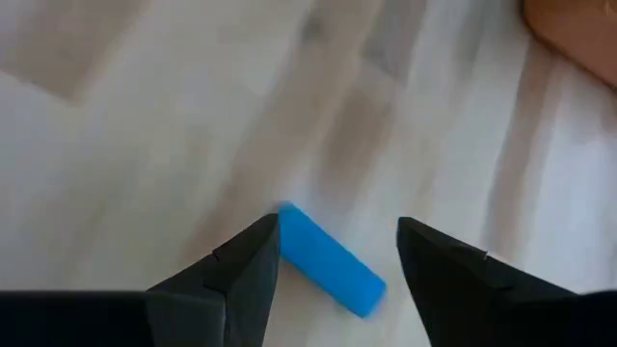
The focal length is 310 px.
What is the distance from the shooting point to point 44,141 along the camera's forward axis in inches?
6.28

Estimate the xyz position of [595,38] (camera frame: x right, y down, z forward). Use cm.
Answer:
(22.4, -10.9, 24.6)

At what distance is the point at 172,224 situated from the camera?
0.168 m

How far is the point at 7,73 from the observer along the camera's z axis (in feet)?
0.529

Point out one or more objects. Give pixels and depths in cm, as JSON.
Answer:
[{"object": "long blue block", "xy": [328, 260], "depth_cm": 17.2}]

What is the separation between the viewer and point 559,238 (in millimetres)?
239

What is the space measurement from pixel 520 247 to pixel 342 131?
0.156m

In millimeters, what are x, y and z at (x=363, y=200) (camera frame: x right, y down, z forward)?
(33, 16, 201)

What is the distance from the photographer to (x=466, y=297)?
0.069 meters

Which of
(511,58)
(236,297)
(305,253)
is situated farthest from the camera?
(511,58)

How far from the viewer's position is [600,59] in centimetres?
25.9

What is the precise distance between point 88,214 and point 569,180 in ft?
1.110

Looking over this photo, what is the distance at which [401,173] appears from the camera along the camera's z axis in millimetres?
213

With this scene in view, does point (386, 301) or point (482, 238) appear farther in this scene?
point (482, 238)

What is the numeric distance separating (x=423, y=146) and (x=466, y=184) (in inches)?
1.66

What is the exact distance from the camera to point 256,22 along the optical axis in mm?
206

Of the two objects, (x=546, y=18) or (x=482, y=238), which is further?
(x=546, y=18)

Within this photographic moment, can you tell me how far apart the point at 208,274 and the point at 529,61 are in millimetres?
318
